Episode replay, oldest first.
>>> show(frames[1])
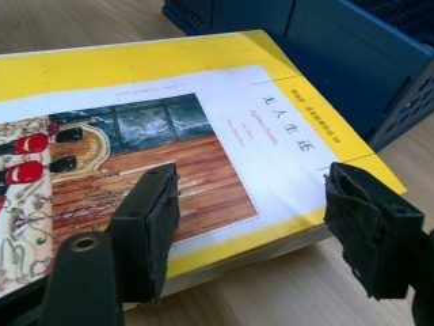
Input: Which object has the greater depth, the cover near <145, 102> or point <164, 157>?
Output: cover near <145, 102>
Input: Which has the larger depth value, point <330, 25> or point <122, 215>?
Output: point <330, 25>
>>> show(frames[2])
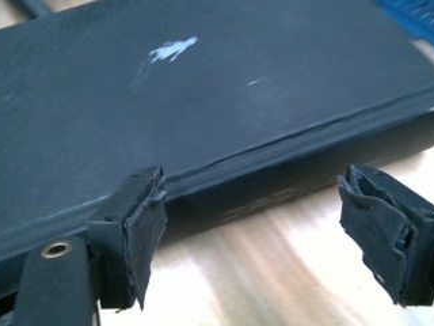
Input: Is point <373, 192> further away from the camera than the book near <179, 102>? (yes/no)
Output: no
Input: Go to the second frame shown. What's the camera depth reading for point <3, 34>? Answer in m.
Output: 0.182
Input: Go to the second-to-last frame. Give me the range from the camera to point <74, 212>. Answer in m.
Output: 0.095
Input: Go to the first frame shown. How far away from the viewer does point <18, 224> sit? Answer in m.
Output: 0.108
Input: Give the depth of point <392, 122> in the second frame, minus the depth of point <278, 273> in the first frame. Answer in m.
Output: -0.046
